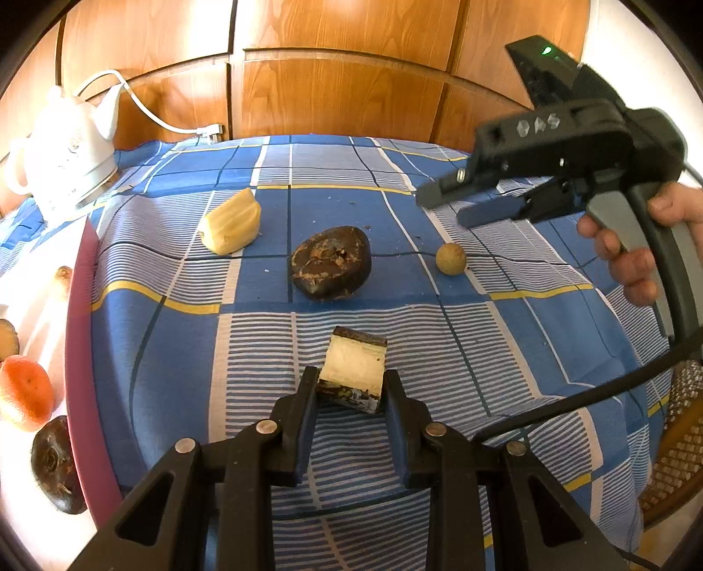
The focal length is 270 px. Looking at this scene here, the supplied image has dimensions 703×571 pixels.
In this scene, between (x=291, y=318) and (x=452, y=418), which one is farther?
(x=291, y=318)

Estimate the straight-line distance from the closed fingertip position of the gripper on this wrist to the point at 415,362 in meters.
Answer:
0.036

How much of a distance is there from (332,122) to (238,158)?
8.36 inches

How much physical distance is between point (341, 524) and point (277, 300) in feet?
0.395

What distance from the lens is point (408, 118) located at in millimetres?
415

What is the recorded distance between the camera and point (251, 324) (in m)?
0.138

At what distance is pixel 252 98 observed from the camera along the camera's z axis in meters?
0.333

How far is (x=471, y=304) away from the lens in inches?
6.82

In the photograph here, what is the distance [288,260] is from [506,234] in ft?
0.766

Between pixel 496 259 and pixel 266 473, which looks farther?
pixel 496 259

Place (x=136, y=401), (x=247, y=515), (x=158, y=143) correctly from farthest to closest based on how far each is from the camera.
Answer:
1. (x=158, y=143)
2. (x=136, y=401)
3. (x=247, y=515)

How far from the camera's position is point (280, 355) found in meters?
0.129

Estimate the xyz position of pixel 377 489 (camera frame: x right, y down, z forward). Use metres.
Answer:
(0.011, 0.071, 0.088)

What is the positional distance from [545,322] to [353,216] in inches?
7.24

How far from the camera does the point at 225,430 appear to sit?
97 mm

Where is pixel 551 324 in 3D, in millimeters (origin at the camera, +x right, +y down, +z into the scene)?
(158, 14, 168)

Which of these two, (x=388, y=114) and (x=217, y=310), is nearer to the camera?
(x=217, y=310)

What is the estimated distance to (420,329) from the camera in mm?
153

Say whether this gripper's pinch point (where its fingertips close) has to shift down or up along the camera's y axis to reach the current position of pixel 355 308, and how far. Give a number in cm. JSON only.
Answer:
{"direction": "up", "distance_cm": 3.4}

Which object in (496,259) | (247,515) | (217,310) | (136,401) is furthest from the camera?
(496,259)

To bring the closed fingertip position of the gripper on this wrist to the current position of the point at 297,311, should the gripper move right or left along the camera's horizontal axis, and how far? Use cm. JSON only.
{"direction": "left", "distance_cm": 2.9}

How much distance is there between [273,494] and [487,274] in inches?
8.16

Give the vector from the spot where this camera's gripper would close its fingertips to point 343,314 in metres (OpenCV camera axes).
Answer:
(-0.003, -0.030, 0.022)

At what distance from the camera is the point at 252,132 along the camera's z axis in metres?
0.383

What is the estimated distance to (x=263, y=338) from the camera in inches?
5.28

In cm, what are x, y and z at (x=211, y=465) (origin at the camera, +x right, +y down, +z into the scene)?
(-4.0, 4.7, 6.2)

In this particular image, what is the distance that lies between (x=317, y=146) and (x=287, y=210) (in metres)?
0.193
